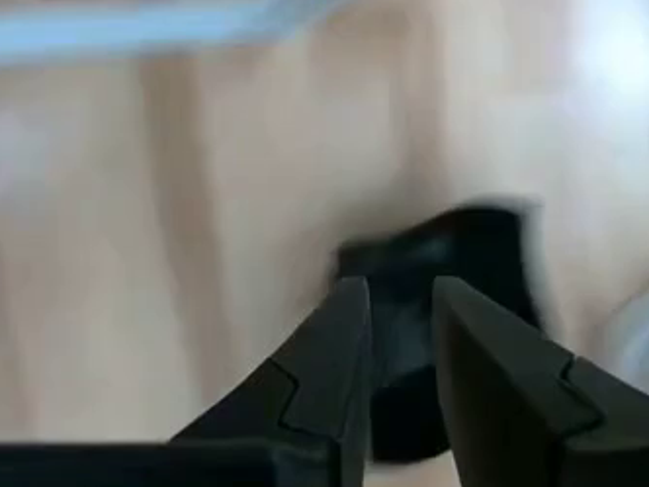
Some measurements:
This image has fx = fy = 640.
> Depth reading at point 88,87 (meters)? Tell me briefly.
Estimated at 0.22 m.
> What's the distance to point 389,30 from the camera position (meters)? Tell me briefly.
It's about 0.25 m away.
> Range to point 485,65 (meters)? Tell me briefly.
Its depth is about 0.27 m.
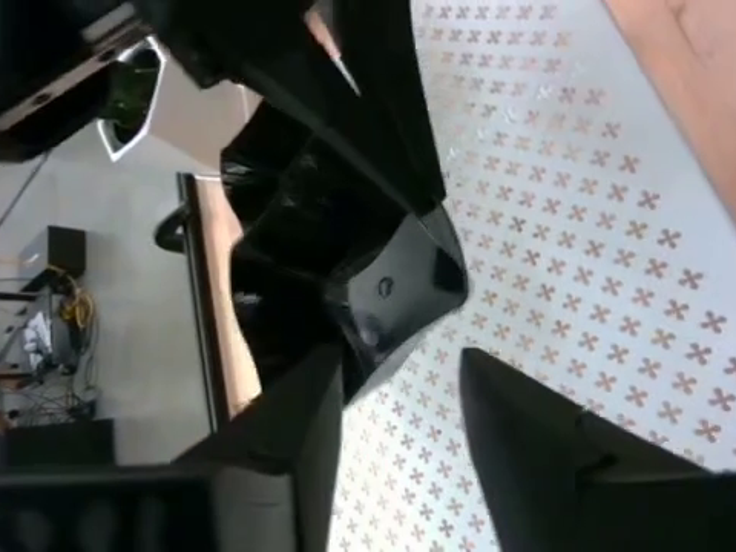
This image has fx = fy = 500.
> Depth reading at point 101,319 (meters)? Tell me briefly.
Estimated at 2.68 m.
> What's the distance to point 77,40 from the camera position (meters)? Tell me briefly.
It's about 0.12 m away.
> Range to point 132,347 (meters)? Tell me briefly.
Its depth is about 2.42 m.
